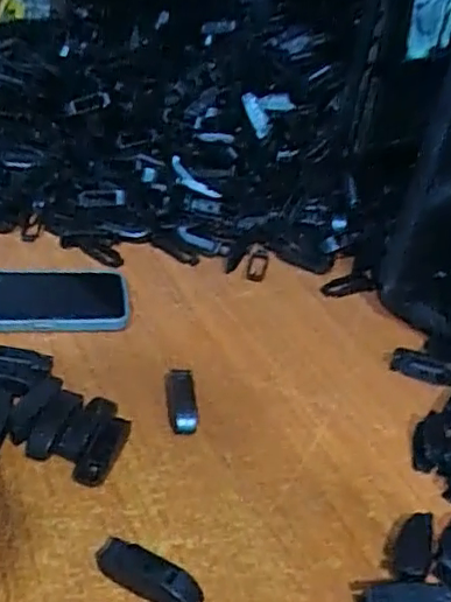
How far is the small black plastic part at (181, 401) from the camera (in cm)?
46.5
